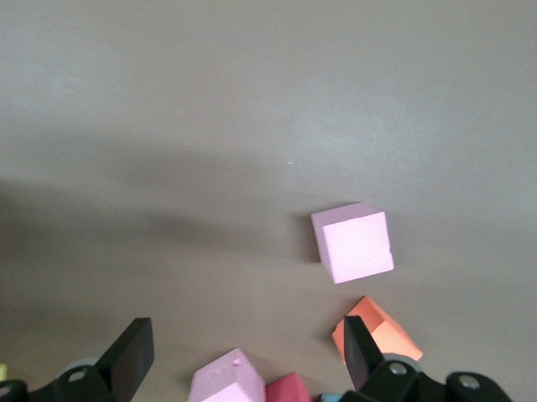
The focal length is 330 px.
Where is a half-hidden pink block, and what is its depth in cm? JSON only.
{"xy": [230, 378], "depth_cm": 33.9}
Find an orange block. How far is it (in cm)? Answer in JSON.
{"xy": [390, 337], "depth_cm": 32.8}
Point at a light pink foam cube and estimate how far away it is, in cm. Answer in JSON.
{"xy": [351, 232], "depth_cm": 30.3}
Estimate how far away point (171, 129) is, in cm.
33.7
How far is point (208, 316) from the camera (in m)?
0.376
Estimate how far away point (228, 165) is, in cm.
34.6
